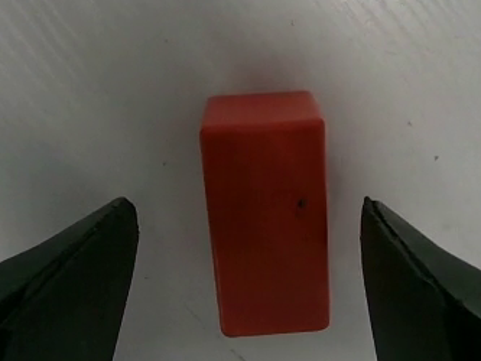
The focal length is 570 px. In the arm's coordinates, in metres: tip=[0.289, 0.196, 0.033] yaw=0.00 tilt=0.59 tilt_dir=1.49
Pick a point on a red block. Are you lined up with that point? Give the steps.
Red block: at (263, 140)
Going straight down, the gripper lands at: (248, 212)
Error right in the picture ≈ 0.004 m
Error up in the picture ≈ 0.023 m
Picture right, in the arm's axes = (cos(yaw), sin(yaw)) = (cos(0.00), sin(0.00)) = (1.000, 0.000)
Picture up, in the arm's axes = (-sin(yaw), cos(yaw)) = (0.000, 1.000)
Move = error right × picture right + error up × picture up = 0.004 × (1.000, 0.000) + 0.023 × (0.000, 1.000) = (0.004, 0.023) m
Goal = tip + move = (0.289, 0.196) + (0.004, 0.023) = (0.293, 0.219) m
Distance to move = √(0.004² + 0.023²) = 0.023 m
Lined up (within 0.02 m)? 0.023 ≥ 0.02, so no
